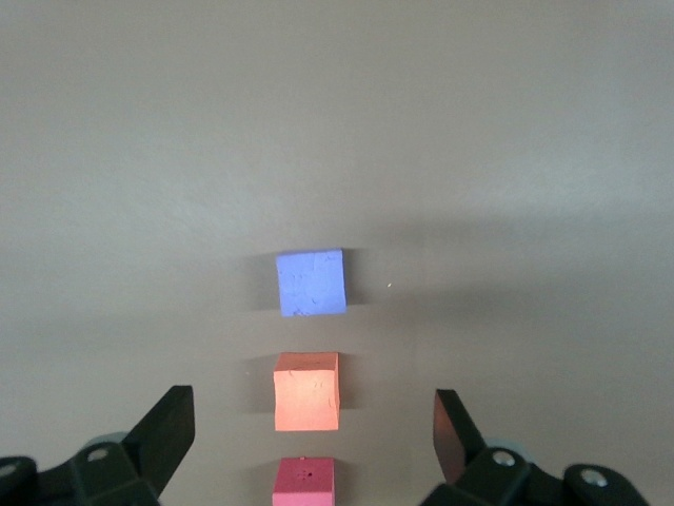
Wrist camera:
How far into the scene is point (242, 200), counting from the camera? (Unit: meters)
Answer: Estimated at 0.43 meters.
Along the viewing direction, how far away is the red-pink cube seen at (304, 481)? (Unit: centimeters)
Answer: Depth: 42 centimeters.
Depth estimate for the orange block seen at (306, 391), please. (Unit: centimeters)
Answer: It's 40 centimeters away.
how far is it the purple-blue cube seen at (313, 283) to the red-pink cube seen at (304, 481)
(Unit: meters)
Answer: The distance is about 0.21 meters.
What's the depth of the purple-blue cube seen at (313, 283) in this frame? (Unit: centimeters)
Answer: Close to 38 centimeters.
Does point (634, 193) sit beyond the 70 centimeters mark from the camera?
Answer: no
